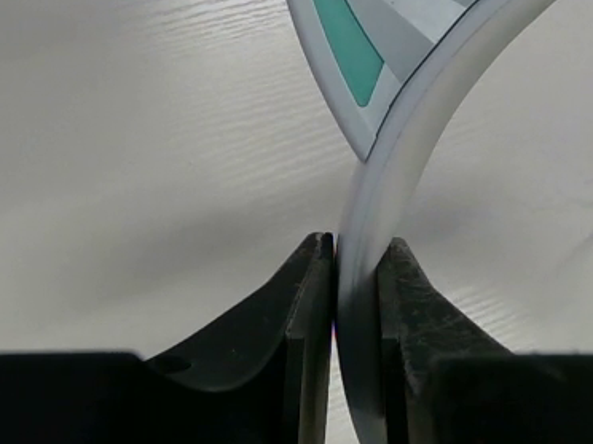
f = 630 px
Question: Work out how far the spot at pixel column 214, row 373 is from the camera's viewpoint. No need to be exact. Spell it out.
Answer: Seven centimetres.

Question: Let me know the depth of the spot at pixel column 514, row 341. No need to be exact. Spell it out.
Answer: Thirty-three centimetres.

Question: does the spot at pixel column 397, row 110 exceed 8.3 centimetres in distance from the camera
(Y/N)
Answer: Y.

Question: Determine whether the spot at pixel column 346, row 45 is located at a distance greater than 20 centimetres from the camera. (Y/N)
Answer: N.

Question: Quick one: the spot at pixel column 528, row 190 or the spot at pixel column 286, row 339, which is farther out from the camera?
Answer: The spot at pixel column 528, row 190.

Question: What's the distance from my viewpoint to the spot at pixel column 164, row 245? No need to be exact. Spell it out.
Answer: Twenty-nine centimetres.

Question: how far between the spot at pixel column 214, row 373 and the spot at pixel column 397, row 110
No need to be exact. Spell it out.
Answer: Seven centimetres.

